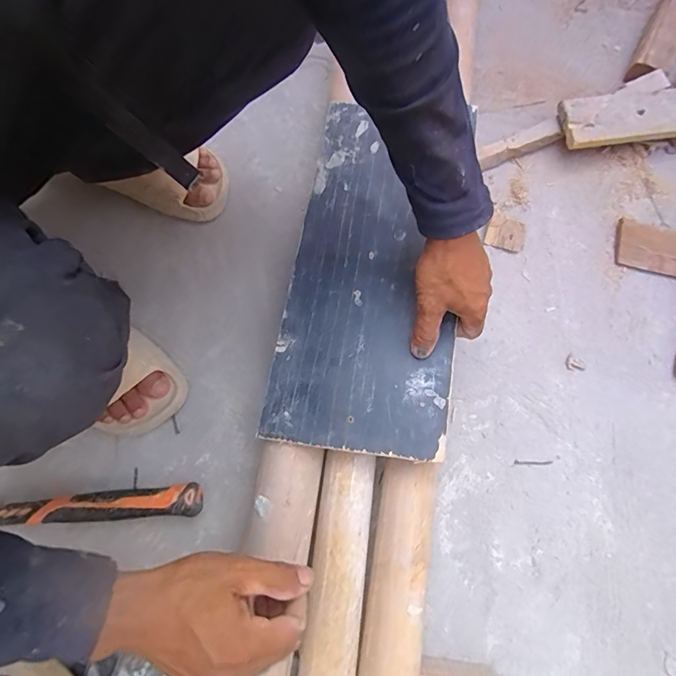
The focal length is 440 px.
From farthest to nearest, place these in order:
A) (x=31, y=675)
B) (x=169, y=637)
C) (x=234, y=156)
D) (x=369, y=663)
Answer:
(x=234, y=156), (x=31, y=675), (x=369, y=663), (x=169, y=637)

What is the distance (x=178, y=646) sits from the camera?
0.34 m

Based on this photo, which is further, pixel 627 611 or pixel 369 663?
pixel 627 611

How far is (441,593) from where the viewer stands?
56.1cm

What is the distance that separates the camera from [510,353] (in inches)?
24.59

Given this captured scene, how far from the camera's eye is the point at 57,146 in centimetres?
37.0

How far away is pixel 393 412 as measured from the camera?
463 millimetres

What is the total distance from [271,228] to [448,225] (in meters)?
0.38

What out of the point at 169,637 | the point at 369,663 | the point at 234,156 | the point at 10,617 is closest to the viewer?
the point at 10,617

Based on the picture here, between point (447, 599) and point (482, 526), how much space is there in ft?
0.32

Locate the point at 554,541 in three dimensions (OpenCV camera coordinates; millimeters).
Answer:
(287, 266, 571)

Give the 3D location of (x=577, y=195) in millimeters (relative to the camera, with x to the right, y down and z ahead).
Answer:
(399, -236, 684)

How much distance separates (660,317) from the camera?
0.63 metres

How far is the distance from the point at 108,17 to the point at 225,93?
9.0 centimetres

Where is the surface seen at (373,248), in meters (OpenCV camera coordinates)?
(0.045, -0.109, 0.522)

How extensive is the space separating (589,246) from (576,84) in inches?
12.34

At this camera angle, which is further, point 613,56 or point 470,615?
point 613,56

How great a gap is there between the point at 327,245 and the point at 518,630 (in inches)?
21.04

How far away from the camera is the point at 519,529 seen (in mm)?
577

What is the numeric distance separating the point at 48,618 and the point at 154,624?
0.216 ft

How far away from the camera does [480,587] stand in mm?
563

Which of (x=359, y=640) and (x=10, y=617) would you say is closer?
(x=10, y=617)

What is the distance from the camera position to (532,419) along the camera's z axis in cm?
60.2
